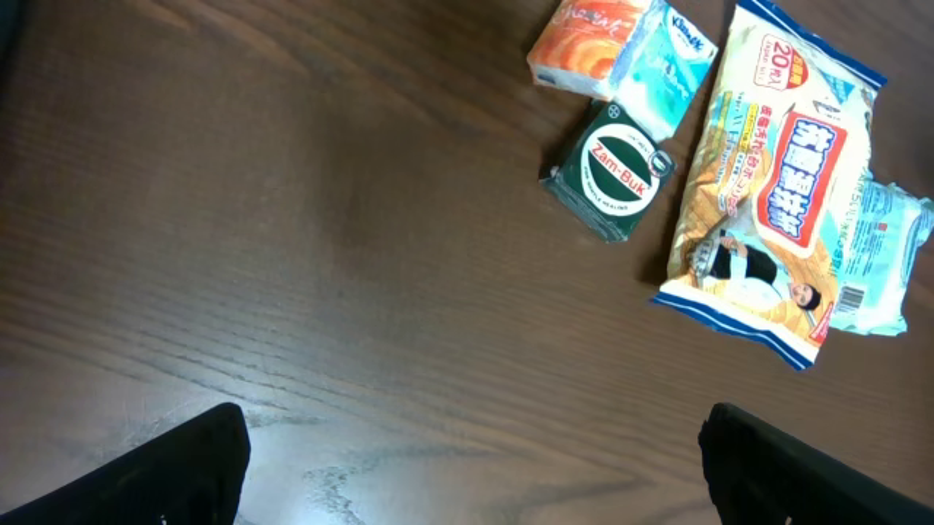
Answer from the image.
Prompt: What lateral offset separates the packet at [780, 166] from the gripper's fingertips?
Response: 19.6 centimetres right

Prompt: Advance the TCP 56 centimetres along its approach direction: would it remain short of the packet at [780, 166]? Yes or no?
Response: No

